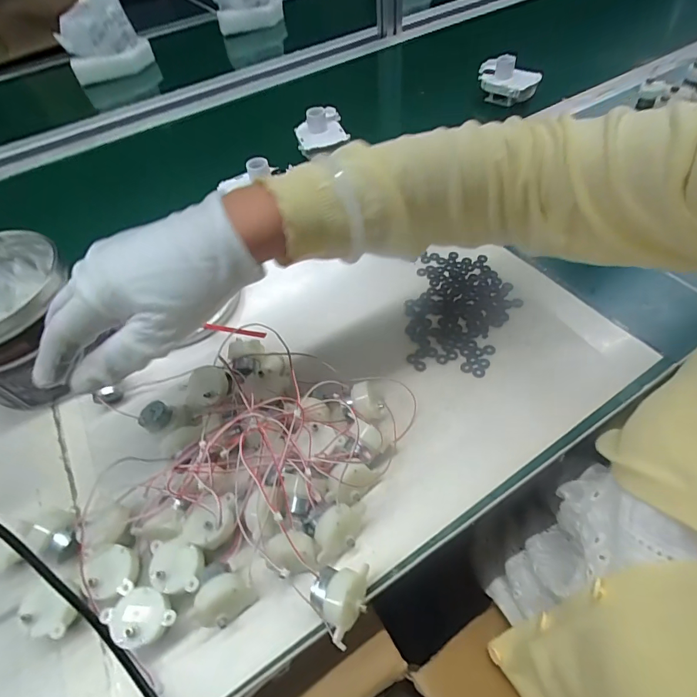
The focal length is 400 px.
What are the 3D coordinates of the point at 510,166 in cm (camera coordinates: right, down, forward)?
(10.6, -11.9, 26.3)

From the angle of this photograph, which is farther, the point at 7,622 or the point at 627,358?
the point at 627,358

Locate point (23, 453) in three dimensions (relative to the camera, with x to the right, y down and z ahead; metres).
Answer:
(-0.276, 0.090, 0.339)

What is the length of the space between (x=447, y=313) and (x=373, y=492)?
0.19 meters

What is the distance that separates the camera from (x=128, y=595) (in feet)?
0.83

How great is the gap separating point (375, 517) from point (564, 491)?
15.9cm

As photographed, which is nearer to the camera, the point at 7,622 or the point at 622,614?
the point at 622,614

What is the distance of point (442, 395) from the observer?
0.35 m

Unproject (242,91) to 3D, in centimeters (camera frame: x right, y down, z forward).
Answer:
(-19.2, -46.6, 73.2)

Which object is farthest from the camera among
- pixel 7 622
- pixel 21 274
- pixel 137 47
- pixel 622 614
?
pixel 137 47

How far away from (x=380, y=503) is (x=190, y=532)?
0.440ft

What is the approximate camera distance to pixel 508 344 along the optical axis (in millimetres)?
371

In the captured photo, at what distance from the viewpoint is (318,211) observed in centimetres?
23.8

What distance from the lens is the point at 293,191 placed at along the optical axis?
0.24m

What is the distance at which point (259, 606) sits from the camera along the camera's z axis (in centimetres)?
26.6

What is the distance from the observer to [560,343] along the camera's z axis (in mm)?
366

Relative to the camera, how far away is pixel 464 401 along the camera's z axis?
344 mm

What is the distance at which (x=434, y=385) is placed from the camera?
0.35 metres

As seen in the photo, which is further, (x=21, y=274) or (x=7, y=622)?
(x=21, y=274)

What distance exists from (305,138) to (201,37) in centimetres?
58.4

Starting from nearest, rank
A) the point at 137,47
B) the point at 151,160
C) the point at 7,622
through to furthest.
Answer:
the point at 7,622 → the point at 151,160 → the point at 137,47

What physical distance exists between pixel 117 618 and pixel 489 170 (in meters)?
0.37

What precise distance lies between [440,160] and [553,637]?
31.1cm
